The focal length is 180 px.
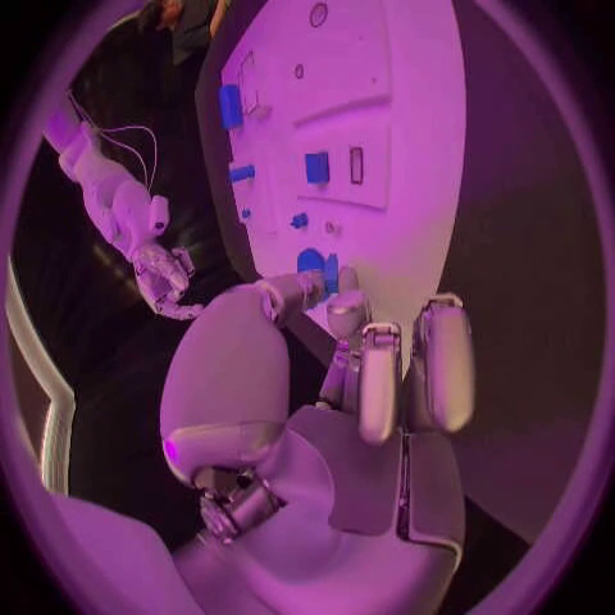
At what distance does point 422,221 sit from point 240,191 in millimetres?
332

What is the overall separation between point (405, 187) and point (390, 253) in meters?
0.05

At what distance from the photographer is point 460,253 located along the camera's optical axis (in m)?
0.10

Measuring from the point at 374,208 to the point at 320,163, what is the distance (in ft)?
0.19

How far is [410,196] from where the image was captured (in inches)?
4.22

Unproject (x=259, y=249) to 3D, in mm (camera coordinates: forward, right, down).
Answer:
(381, -115, -108)

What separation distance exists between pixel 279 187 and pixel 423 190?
0.18 m

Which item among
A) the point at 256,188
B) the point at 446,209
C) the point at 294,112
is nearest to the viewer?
the point at 446,209

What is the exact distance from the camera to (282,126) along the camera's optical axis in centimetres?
16.4

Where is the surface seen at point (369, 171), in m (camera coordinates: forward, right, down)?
(0.117, 0.047, -0.086)

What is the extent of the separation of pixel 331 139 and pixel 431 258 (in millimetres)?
118

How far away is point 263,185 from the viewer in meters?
0.24

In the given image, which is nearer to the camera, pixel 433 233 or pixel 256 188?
pixel 433 233

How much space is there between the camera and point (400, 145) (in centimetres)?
9.4

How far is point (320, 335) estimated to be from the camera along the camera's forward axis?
1.075 ft

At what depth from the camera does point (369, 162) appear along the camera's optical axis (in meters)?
0.11

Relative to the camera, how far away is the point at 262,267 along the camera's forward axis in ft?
1.38

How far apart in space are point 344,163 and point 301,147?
61 mm

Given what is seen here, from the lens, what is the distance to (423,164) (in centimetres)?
8.9

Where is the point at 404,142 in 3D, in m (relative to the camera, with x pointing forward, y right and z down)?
(0.091, 0.066, -0.093)

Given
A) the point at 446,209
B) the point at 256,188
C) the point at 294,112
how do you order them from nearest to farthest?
the point at 446,209
the point at 294,112
the point at 256,188

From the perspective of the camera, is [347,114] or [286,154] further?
[286,154]

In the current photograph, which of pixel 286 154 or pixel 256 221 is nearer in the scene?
pixel 286 154
